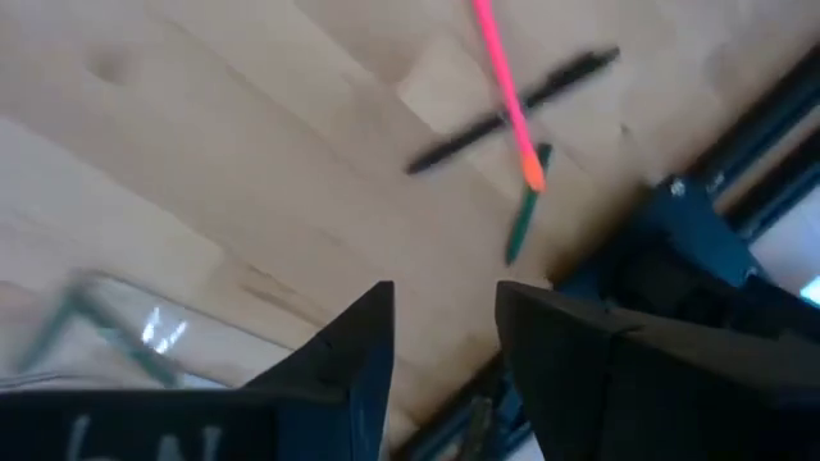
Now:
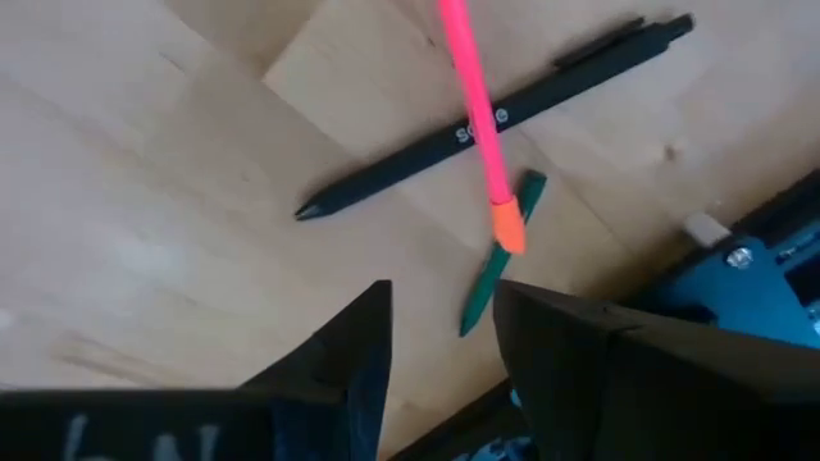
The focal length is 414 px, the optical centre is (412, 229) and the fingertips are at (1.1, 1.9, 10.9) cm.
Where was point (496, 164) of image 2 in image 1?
[525, 133]
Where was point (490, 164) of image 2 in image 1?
[521, 133]
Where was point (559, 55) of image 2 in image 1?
[550, 74]
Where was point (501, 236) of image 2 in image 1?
[530, 178]
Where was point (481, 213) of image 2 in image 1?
[516, 171]
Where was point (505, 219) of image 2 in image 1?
[531, 166]
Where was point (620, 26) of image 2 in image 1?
[581, 56]
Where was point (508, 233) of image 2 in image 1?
[533, 176]
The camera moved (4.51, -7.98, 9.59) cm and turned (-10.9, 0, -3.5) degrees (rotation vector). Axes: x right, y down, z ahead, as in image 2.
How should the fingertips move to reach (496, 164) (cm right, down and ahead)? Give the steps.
In image 1: (525, 133)
Lens distortion: small
Without the rotation = (525, 133) rotated by (10.9, 0, 3.5) degrees = (541, 53)
Shift in y = 53 - 164 = -111 px
Pixels from centre = 53 - 229 = -176 px
Depth = (focal length * move down - pixels from centre * move ahead) / shift = (414 * (-7.98) - (-176) * 9.59) / (-111) = (-3303.72 - (-1687.84)) / (-111) = -1615.88 / (-111) = 14.6 cm
Right of the camera = (x - centre x) * depth / focal length = (496 - 412) * 14.6 / 414 = 3.0 cm
Down from the camera = (y - centre y) * depth / focal length = (164 - 229) * 14.6 / 414 = -2.3 cm
Offset = (right, down, depth) - fingertips = (3.0, -2.3, 14.6) - (1.1, 1.9, 10.9) = (1.9, -4.2, 3.7) cm
Between the fingers? no
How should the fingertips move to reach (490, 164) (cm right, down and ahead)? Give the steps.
In image 1: (521, 133)
Lens distortion: small
Without the rotation = (521, 133) rotated by (10.9, 0, 3.5) degrees = (537, 53)
Shift in y = 53 - 164 = -111 px
Pixels from centre = 53 - 229 = -176 px
Depth = (focal length * move down - pixels from centre * move ahead) / shift = (414 * (-7.98) - (-176) * 9.59) / (-111) = (-3303.72 - (-1687.84)) / (-111) = -1615.88 / (-111) = 14.6 cm
Right of the camera = (x - centre x) * depth / focal length = (490 - 412) * 14.6 / 414 = 2.8 cm
Down from the camera = (y - centre y) * depth / focal length = (164 - 229) * 14.6 / 414 = -2.3 cm
Offset = (right, down, depth) - fingertips = (2.8, -2.3, 14.6) - (1.1, 1.9, 10.9) = (1.7, -4.2, 3.7) cm
Between the fingers? no
